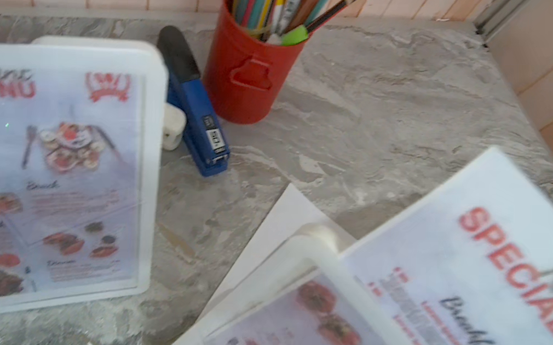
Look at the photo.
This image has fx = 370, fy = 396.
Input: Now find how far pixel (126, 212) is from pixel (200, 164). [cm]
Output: Just about 15.6 cm.
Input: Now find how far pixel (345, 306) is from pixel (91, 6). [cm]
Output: Just about 46.2 cm.
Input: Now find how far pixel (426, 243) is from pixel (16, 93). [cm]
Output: Just about 17.8 cm.
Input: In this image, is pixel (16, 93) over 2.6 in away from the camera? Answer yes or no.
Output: Yes
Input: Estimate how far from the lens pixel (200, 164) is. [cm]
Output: Pixel (200, 164) sits about 38.0 cm away.
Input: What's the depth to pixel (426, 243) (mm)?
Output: It's 138 mm away.
